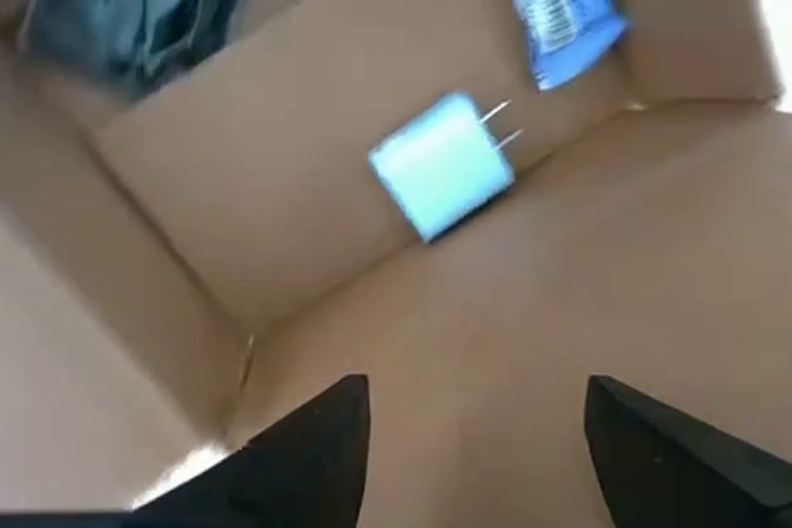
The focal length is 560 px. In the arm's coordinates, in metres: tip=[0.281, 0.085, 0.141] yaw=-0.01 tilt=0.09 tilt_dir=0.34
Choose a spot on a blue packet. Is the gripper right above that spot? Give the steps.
Blue packet: at (574, 26)
Going straight down, the gripper lands at: (427, 247)
Gap right in the picture: about 0.062 m
Gap up in the picture: about 0.089 m
Picture right, in the arm's axes = (cos(yaw), sin(yaw)) = (cos(-0.01), sin(-0.01)) = (1.000, -0.010)
Picture up, in the arm's axes = (-sin(yaw), cos(yaw)) = (0.010, 1.000)
Move = gap right * picture right + gap up * picture up = 0.062 * (1.000, -0.010) + 0.089 * (0.010, 1.000) = (0.063, 0.088) m
Goal = tip + move = (0.281, 0.085) + (0.063, 0.088) = (0.344, 0.173) m
Length of the move = sqrt(0.063^2 + 0.088^2) = 0.108 m
Lined up (within 0.02 m)? 0.108 >= 0.02, so no
